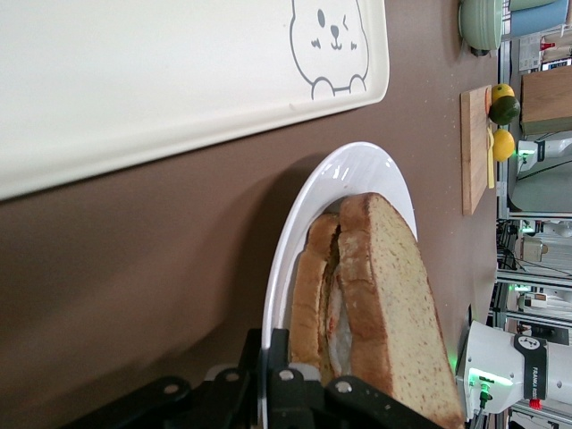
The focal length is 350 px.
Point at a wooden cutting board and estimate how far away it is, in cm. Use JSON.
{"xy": [475, 102], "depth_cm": 67.2}
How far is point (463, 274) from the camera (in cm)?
71.5
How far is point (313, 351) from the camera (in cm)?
17.7
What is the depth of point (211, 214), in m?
0.156
